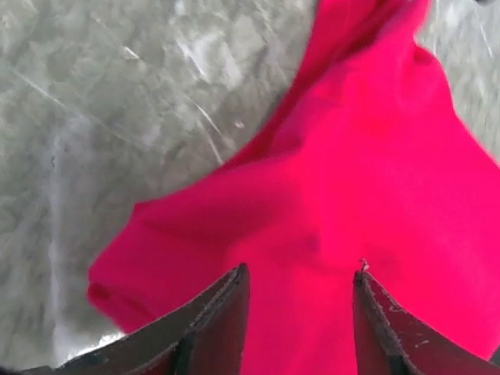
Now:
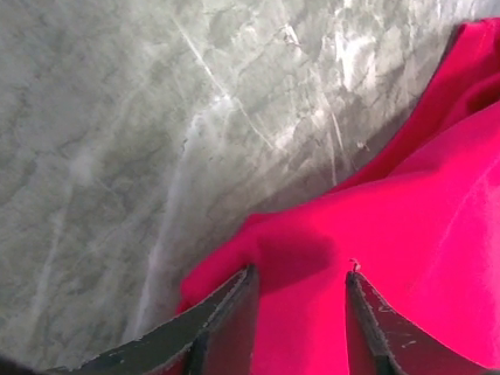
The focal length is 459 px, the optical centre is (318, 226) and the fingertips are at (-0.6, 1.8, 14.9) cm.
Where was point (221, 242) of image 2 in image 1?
[116, 231]
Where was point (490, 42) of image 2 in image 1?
out of view
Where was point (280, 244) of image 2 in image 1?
[178, 224]
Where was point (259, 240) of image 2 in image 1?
[153, 223]
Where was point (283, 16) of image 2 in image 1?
[115, 41]
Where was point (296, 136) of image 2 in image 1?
[163, 132]
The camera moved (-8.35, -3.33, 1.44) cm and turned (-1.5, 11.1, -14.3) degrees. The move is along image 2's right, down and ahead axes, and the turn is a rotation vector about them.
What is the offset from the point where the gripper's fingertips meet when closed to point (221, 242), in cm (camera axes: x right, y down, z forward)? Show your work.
Match in image 1: (116, 231)
Lens distortion: small
With the camera's turn undone = (116, 231) rotated by (1.5, -11.1, 14.3) degrees = (6, 151)
Disparity in x = 6 − 221 = -215 px
Pixels from centre = 6 − 318 = -312 px
Depth = (focal length × move right − pixels from centre × move ahead) / disparity = (459 × (-8.35) − (-312) × 1.44) / (-215) = (-3832.65 − (-449.28)) / (-215) = -3383.37 / (-215) = 15.7 cm
Right of the camera = (x − centre x) × depth / focal length = (221 − 318) × 15.7 / 459 = -3.3 cm
Down from the camera = (y − centre y) × depth / focal length = (242 − 226) × 15.7 / 459 = 0.5 cm
From the fingertips = (right, down, depth) − fingertips = (-3.3, 0.5, 15.7) − (-0.6, 1.8, 14.9) = (-2.7, -1.3, 0.8) cm
Is that point where the fingertips would close? maybe
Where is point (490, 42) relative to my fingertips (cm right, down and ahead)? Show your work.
Match in image 1: out of view, so can't triangulate
Depth by eye ≈ 23.7 cm
Right of the camera ≈ 9.0 cm
Down from the camera ≈ -9.6 cm
From the fingertips = (right, down, depth) − fingertips = (9.0, -9.6, 23.7) − (-0.6, 1.8, 14.9) = (9.6, -11.4, 8.8) cm
Is that point where the fingertips would close? no
